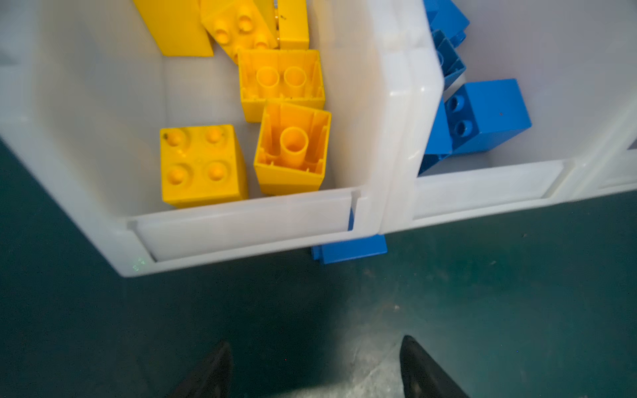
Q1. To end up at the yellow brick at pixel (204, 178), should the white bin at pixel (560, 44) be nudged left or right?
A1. Left.

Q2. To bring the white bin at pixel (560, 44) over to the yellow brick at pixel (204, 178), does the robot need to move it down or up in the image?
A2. Down.

